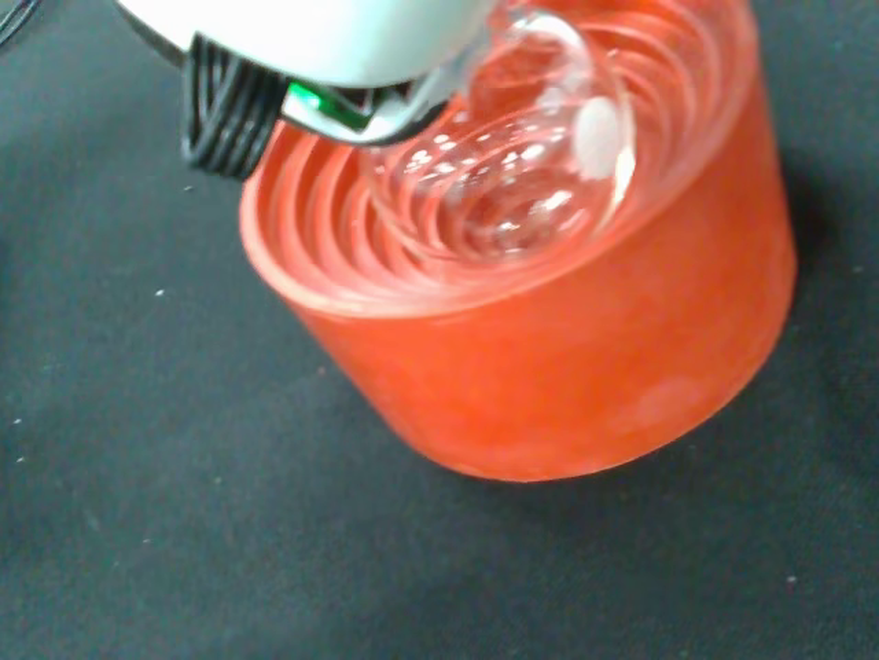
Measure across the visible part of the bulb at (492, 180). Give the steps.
True size ≈ 4.5 cm
Endpoints: (419, 253), (610, 66)
Size in pixels = √((610 − 419)² + (253 − 66)²) = 267 px
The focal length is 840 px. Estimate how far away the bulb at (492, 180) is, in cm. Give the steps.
Depth = focal length × true size / size in pixels = 840 × 4.5 / 267 = 14.2 cm
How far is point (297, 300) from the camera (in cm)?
13.3
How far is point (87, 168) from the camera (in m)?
0.310
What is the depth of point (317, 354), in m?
0.200
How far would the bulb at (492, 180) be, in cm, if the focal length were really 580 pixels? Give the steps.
Depth = focal length × true size / size in pixels = 580 × 4.5 / 267 = 9.8 cm
